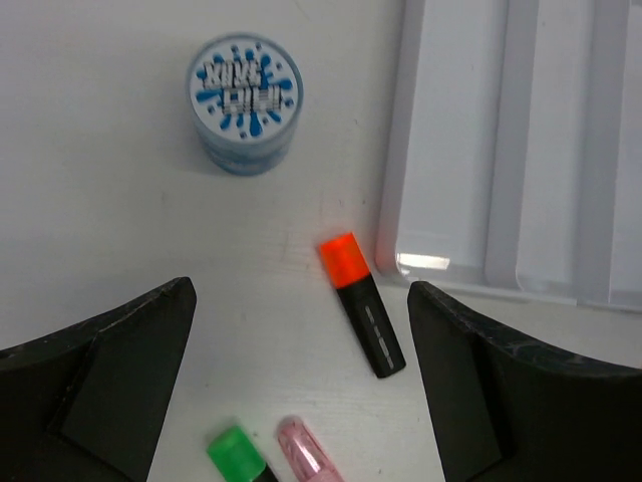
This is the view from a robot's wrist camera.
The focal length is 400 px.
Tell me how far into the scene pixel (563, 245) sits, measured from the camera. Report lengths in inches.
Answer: 12.3 inches
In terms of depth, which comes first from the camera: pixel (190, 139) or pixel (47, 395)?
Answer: pixel (47, 395)
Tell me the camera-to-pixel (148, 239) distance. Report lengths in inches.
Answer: 10.4 inches
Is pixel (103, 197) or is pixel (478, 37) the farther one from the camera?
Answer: pixel (478, 37)
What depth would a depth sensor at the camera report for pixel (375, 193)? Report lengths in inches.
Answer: 11.5 inches
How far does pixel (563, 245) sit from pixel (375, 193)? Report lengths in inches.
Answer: 6.3 inches
